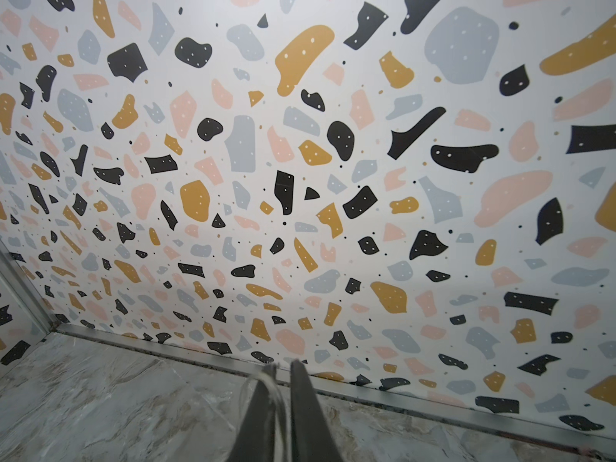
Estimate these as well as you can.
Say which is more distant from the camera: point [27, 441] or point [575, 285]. Point [27, 441].
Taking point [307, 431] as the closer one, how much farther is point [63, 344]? 0.512 meters.
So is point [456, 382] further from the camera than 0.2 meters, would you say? Yep.
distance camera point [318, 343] 0.472 meters.
